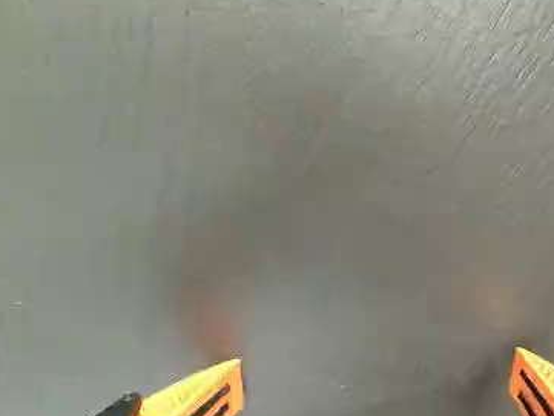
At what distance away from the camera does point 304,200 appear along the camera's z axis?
0.523ft

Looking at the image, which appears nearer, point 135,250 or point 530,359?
point 530,359

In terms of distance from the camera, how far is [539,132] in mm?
136

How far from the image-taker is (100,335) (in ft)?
0.606

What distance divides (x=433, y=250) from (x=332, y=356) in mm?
73

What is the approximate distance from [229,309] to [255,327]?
0.050 ft

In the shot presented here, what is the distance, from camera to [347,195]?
0.511 feet

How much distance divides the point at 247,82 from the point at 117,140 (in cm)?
5.6

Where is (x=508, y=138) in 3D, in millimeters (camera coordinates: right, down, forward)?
(94, -30, 140)

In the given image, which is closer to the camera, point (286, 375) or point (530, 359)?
point (530, 359)

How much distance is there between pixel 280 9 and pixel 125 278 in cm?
12.7

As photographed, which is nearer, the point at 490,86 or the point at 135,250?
the point at 490,86

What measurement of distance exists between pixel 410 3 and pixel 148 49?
3.78 inches

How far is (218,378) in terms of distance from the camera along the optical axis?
0.542 ft

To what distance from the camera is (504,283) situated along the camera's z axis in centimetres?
14.8

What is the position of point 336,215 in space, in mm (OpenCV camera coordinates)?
(26, 3, 158)

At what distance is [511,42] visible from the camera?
134 millimetres

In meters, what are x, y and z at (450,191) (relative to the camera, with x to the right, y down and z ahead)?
(0.073, -0.008, 0.148)

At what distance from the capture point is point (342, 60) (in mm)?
146

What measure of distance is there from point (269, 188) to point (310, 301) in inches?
2.17

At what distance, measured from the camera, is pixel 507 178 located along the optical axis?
14.2 cm
